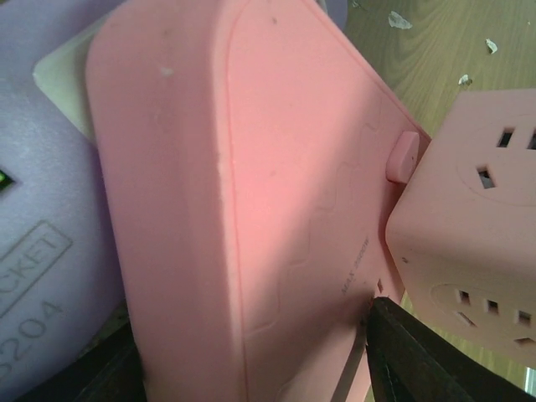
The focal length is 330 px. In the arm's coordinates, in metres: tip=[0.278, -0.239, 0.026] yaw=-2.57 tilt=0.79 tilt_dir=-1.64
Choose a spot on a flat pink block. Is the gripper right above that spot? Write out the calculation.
Flat pink block: at (251, 193)
Where the gripper would land: (269, 322)
Offset right in the image ~ -0.026 m
Offset up in the image ~ 0.028 m
Image right, in the arm's axes = (cos(yaw), sin(yaw)) = (cos(-2.57), sin(-2.57)) = (-0.841, -0.541)
Image up, in the arm's axes = (-sin(yaw), cos(yaw)) = (0.541, -0.841)
Move = offset right * image right + offset up * image up = -0.026 * (-0.841, -0.541) + 0.028 * (0.541, -0.841) = (0.037, -0.009) m
Goal = tip + move = (0.278, -0.239) + (0.037, -0.009) = (0.315, -0.248) m
Length of the move = sqrt(0.037**2 + (-0.009)**2) = 0.038 m
Lined up (within 0.02 m)? 0.038 >= 0.02, so no
